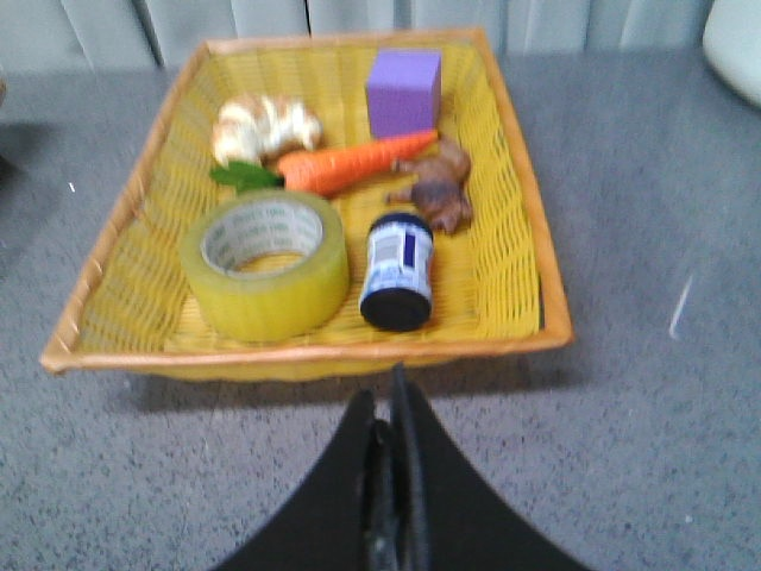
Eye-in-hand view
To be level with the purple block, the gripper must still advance forty-four centimetres.
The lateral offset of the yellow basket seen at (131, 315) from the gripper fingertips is sixteen centimetres to the left.
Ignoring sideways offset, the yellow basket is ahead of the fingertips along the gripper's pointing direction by twenty-four centimetres.
